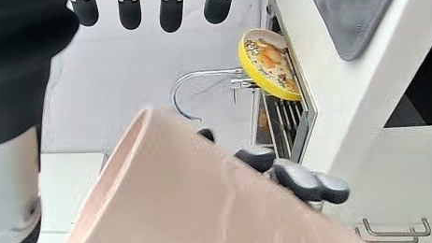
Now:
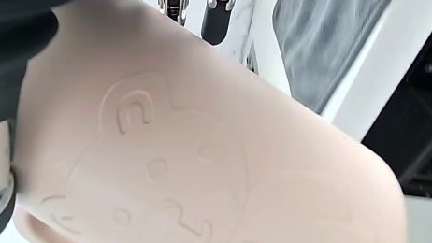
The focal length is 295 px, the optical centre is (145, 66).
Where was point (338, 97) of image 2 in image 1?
[395, 17]
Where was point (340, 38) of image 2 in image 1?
out of view
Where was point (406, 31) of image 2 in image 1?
out of view
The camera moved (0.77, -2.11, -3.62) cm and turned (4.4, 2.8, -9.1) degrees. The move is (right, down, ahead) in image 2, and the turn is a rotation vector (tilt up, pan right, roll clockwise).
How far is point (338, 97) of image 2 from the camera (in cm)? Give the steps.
In image 1: (395, 17)
Lens distortion: small
Corrected for the turn = (395, 17) rotated by (-4.4, -2.8, 9.1) degrees = (373, 79)
Disparity in x = 373 - 338 = 35 px
Pixels from centre = 373 - 145 = 228 px
Depth = (focal length × move right - pixels from centre × move ahead) / disparity = (295 × 0.77 - 228 × (-3.62)) / 35 = (227.15 - (-825.36)) / 35 = 1052.51 / 35 = 30.1 cm
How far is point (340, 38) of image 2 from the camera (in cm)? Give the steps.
In image 1: out of view, so can't triangulate
Depth ≈ 31.1 cm
